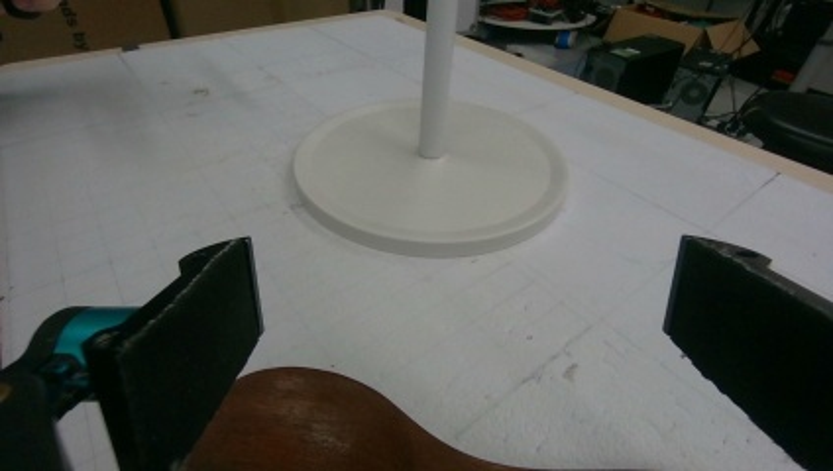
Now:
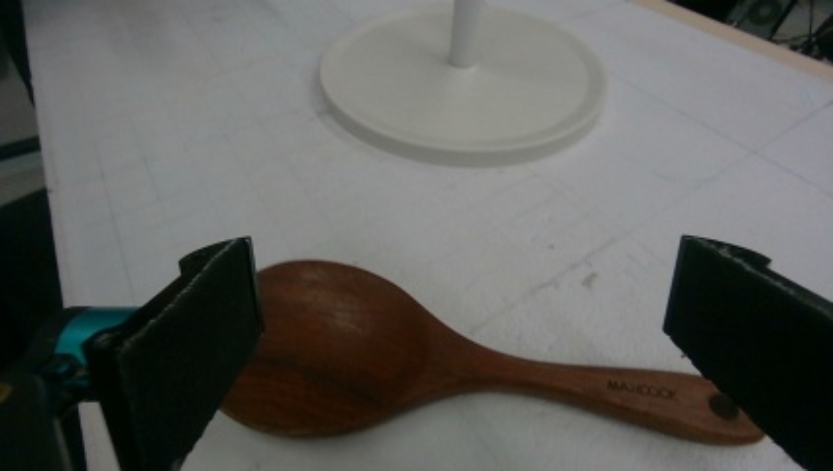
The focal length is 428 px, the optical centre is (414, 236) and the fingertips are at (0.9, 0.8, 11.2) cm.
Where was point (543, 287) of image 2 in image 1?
[525, 382]
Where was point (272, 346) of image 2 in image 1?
[245, 466]
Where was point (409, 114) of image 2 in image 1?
[382, 207]
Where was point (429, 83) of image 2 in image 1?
[400, 175]
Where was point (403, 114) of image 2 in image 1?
[377, 207]
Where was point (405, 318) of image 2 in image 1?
[387, 428]
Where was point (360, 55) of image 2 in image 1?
[333, 149]
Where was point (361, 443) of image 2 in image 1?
out of view
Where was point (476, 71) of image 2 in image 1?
[445, 162]
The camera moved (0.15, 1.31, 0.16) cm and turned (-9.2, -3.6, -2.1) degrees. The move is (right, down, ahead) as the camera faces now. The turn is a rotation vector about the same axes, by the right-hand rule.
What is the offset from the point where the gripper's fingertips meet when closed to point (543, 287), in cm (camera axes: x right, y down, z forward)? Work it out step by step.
In image 1: (525, 382)
Lens distortion: small
Without the rotation = (525, 382) rotated by (9.2, 3.6, 2.1) degrees = (545, 315)
Parallax in y = 315 − 287 = 28 px
Pixels from centre = 315 − 236 = 79 px
Depth = (focal length × move down − pixels from centre × move ahead) ÷ parallax = (428 × 1.31 − 79 × 0.16) ÷ 28 = (560.68 − 12.64) ÷ 28 = 548.04 ÷ 28 = 19.6 cm
Right of the camera = (x − centre x) × depth ÷ focal length = (543 − 414) × 19.6 ÷ 428 = 5.9 cm
Down from the camera = (y − centre y) × depth ÷ focal length = (287 − 236) × 19.6 ÷ 428 = 2.3 cm
From the fingertips = (right, down, depth) − fingertips = (5.9, 2.3, 19.6) − (0.9, 0.8, 11.2) = (5.0, 1.5, 8.4) cm
Between the fingers? no
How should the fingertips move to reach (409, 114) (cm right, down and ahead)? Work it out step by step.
In image 1: (382, 207)
Lens distortion: small
Without the rotation = (382, 207) rotated by (9.2, 3.6, 2.1) degrees = (411, 136)
Parallax in y = 136 − 114 = 22 px
Pixels from centre = 136 − 236 = -100 px
Depth = (focal length × move down − pixels from centre × move ahead) ÷ parallax = (428 × 1.31 − (-100) × 0.16) ÷ 22 = (560.68 − (-16)) ÷ 22 = 576.68 ÷ 22 = 26.2 cm
Right of the camera = (x − centre x) × depth ÷ focal length = (409 − 414) × 26.2 ÷ 428 = -0.3 cm
Down from the camera = (y − centre y) × depth ÷ focal length = (114 − 236) × 26.2 ÷ 428 = -7.5 cm
From the fingertips = (right, down, depth) − fingertips = (-0.3, -7.5, 26.2) − (0.9, 0.8, 11.2) = (-1.2, -8.3, 15.0) cm
Between the fingers? no
